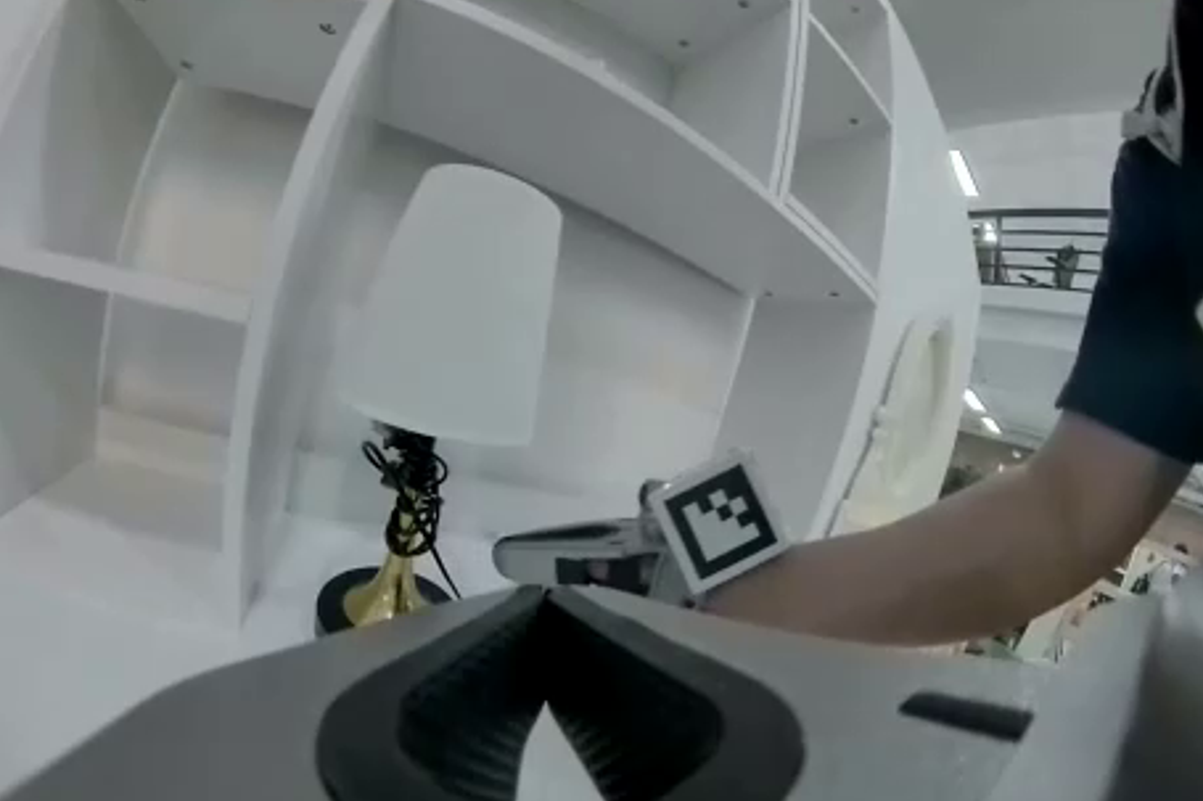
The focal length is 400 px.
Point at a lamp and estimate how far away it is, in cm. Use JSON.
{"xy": [464, 313], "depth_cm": 23.1}
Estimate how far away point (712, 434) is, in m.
0.727
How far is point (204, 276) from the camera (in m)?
0.373
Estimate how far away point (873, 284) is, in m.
0.479
